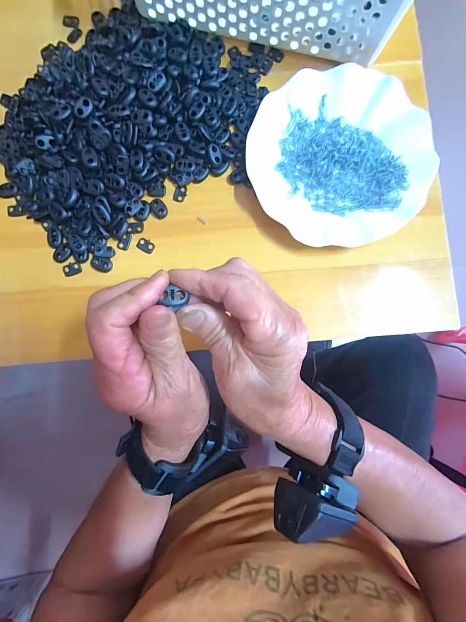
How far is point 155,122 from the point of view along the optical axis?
0.292 metres

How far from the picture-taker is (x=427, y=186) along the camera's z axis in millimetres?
291

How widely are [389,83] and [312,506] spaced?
383 mm

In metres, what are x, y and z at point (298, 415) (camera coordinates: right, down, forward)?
(0.042, 0.067, 0.187)

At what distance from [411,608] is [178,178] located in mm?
398

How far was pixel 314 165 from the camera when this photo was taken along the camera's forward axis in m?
0.304

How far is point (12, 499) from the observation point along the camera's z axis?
801 millimetres

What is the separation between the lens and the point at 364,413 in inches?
14.19

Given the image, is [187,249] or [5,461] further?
[5,461]

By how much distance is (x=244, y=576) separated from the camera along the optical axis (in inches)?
8.51

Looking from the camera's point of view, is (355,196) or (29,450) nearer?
(355,196)

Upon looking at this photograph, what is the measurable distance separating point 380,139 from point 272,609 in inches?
16.63

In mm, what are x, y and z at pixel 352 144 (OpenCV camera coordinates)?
(121, -169, 299)

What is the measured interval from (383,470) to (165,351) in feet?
0.599

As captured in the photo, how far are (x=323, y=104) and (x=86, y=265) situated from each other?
0.302 metres

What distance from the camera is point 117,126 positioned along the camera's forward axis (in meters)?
0.284

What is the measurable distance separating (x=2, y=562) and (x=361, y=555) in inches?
38.49

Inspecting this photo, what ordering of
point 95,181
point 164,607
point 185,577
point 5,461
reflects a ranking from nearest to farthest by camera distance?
point 164,607 < point 185,577 < point 95,181 < point 5,461

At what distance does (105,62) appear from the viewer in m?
0.297

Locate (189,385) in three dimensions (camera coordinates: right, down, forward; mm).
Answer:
(-27, 46, 181)

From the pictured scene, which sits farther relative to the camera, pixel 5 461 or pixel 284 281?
pixel 5 461

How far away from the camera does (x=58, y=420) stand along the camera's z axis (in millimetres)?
894

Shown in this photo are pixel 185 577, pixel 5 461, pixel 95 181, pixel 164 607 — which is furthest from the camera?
pixel 5 461
